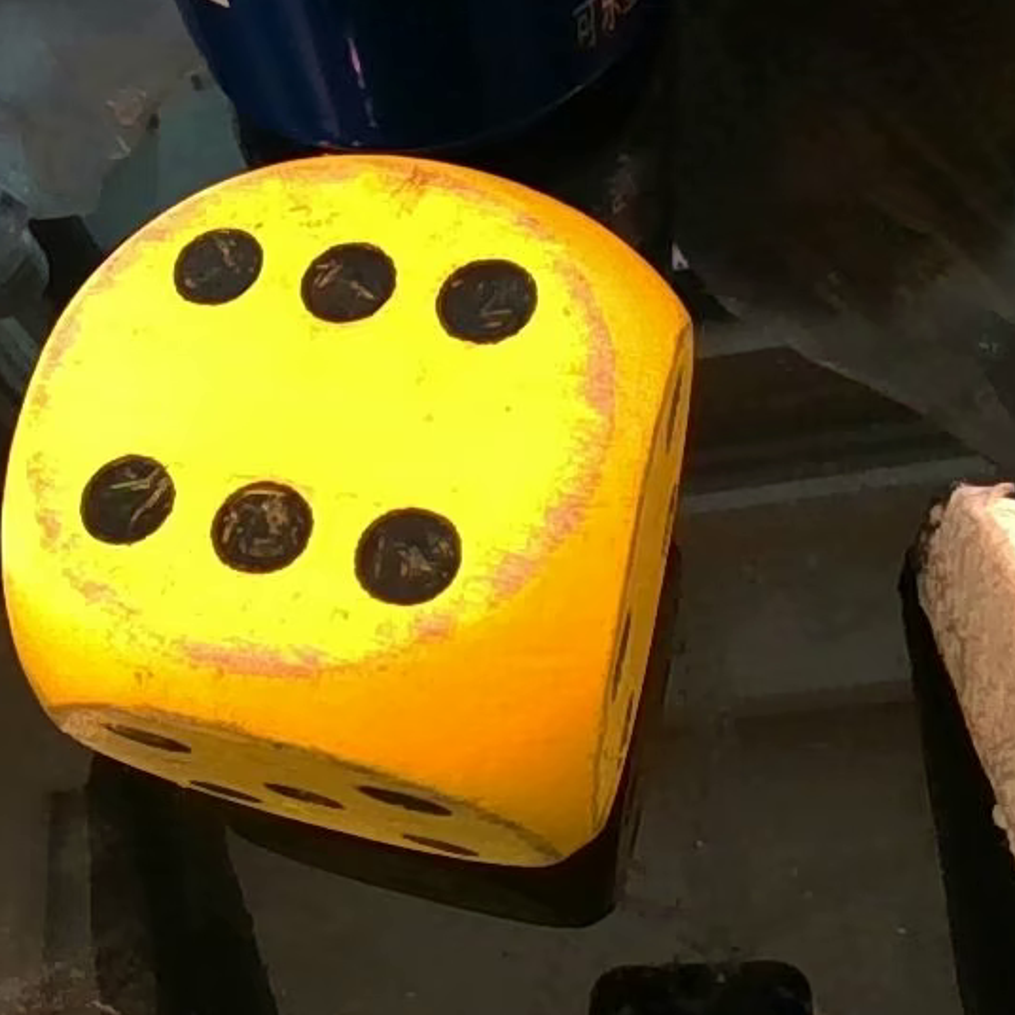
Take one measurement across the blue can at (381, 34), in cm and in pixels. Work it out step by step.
Real span ~ 5.9 cm
Edge pixels: (194, 34), (644, 34)
Span in pixels = 644 - 194 = 450 px
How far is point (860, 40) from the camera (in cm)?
15.7
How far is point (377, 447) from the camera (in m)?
0.097
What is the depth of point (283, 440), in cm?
9.9
